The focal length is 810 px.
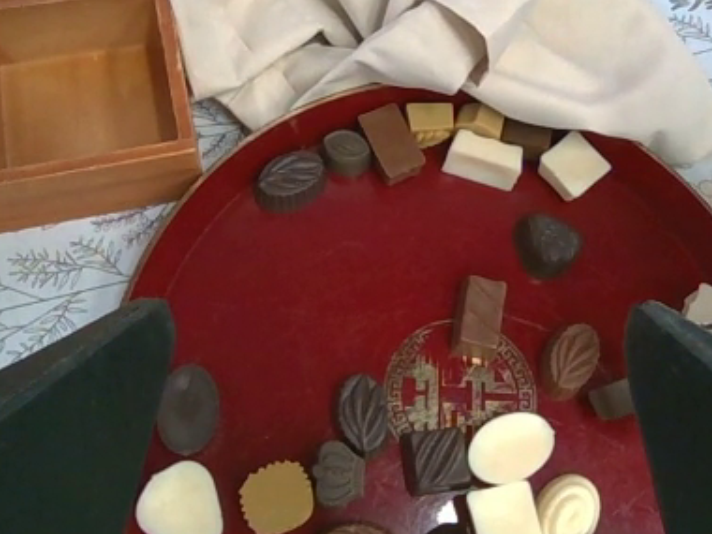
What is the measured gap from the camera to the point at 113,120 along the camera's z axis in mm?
393

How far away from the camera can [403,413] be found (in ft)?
1.17

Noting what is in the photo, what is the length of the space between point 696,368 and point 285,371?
10.29 inches

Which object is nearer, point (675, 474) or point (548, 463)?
point (675, 474)

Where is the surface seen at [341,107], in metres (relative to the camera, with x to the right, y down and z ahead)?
(-0.006, -0.077, 0.383)

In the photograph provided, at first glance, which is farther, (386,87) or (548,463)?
(386,87)

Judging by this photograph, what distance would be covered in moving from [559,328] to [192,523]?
17.9cm

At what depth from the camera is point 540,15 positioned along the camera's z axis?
15.55 inches

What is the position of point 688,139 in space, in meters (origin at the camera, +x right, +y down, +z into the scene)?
(0.167, -0.064, 0.389)

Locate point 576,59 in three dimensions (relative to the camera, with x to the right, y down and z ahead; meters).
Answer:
(0.110, -0.104, 0.389)

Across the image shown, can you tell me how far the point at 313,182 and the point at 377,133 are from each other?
40 millimetres

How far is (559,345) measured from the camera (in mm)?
361

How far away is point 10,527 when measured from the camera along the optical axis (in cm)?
9.4

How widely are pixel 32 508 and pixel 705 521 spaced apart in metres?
0.09

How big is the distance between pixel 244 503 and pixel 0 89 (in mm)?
229

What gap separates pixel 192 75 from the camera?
37.6 centimetres

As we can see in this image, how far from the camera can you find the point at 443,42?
349 millimetres

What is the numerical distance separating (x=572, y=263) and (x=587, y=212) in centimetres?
3.4

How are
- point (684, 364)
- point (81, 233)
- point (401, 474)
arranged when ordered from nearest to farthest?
point (684, 364)
point (401, 474)
point (81, 233)

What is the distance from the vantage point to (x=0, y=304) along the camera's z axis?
365 mm

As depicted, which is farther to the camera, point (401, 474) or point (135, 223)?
point (135, 223)

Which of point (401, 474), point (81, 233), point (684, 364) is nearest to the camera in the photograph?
point (684, 364)

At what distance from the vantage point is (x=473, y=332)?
359 mm
